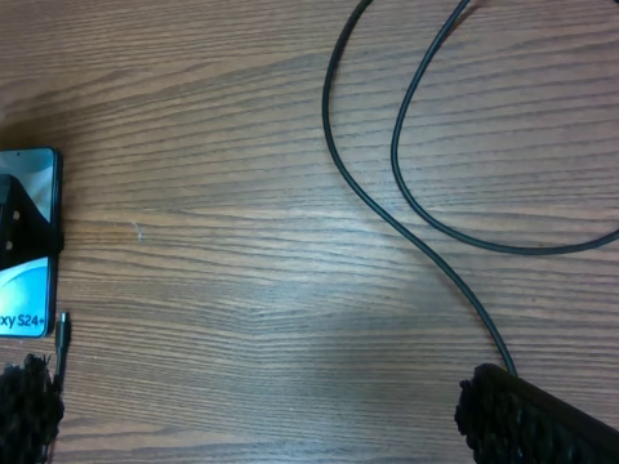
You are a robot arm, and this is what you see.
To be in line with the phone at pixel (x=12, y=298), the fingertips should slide 8 inches to the left.
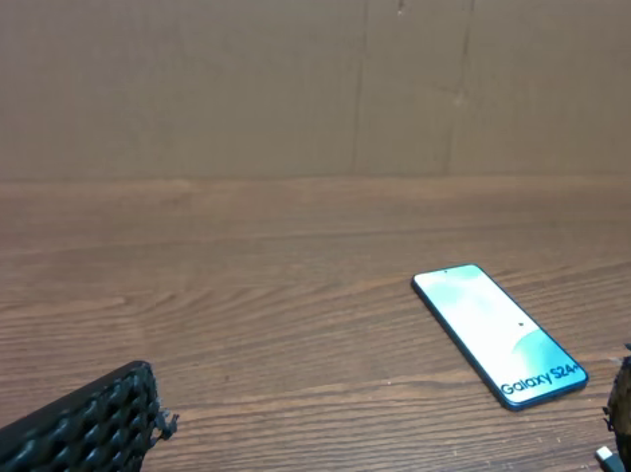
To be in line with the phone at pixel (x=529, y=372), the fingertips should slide 5 inches to the right.
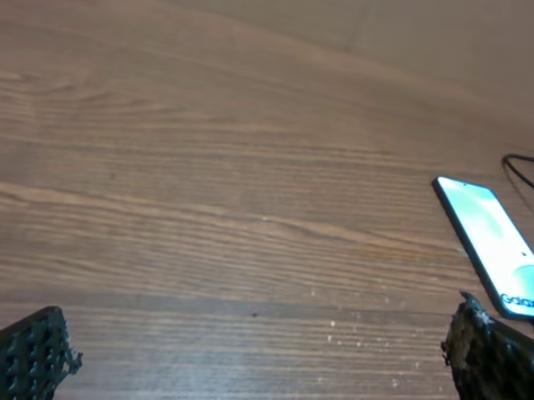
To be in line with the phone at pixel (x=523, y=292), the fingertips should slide 9 inches to the right.
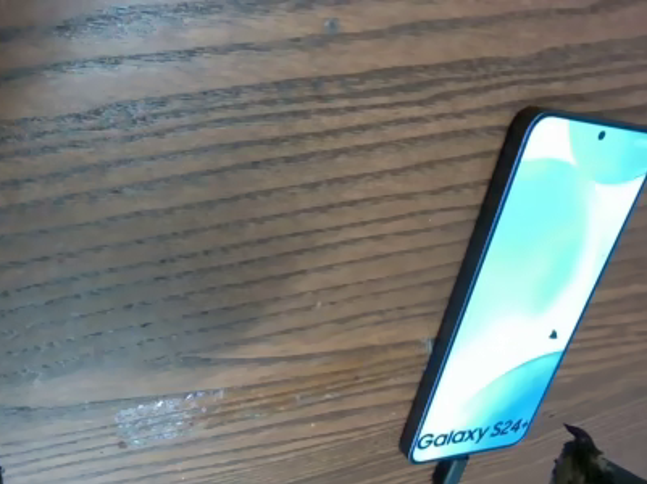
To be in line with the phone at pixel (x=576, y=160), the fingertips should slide 5 inches to the right.
